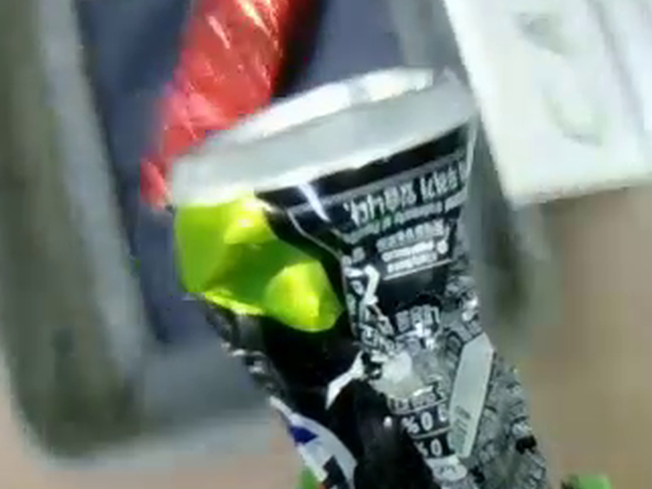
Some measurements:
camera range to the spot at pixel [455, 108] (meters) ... 0.109
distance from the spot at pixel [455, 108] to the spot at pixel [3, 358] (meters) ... 0.243
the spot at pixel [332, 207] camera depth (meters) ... 0.104
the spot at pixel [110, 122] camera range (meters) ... 0.390
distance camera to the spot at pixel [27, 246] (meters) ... 0.329
